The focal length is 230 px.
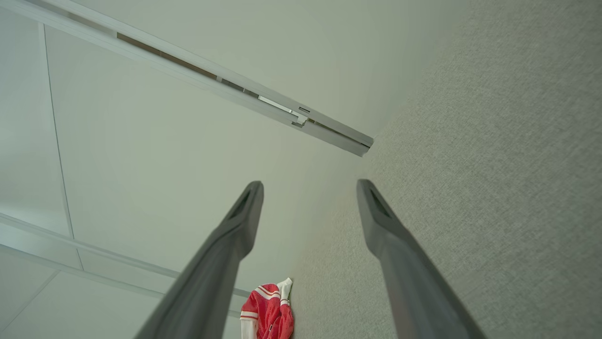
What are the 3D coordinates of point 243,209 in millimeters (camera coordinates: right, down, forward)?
(-23, 17, 94)

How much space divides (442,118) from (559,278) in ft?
0.640

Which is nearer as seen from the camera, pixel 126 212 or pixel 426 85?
pixel 426 85

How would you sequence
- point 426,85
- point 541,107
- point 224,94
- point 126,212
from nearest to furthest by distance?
point 541,107 → point 426,85 → point 224,94 → point 126,212

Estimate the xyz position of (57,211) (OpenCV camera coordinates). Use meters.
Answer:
(-1.132, 0.201, 1.024)

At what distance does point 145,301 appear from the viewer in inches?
41.80

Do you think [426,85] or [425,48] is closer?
[426,85]

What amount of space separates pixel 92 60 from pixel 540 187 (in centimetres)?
101.4

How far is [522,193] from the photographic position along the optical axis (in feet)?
0.542

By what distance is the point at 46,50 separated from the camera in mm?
667

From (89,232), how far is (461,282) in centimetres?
146.6

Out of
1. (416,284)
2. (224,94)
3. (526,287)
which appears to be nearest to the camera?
(416,284)

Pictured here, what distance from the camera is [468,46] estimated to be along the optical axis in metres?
0.287

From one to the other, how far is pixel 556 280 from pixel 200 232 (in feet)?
3.625

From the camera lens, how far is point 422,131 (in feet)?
1.005

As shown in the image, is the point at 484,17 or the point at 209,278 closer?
the point at 209,278

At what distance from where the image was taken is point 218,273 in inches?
2.73

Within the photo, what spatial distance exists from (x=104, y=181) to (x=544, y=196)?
1225 millimetres

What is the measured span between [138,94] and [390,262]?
34.97 inches

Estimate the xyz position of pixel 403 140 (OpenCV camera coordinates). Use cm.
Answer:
(14.9, -4.0, 34.0)

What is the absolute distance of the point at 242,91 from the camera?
710 mm

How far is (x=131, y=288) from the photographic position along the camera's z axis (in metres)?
1.080

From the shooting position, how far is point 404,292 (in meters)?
0.065
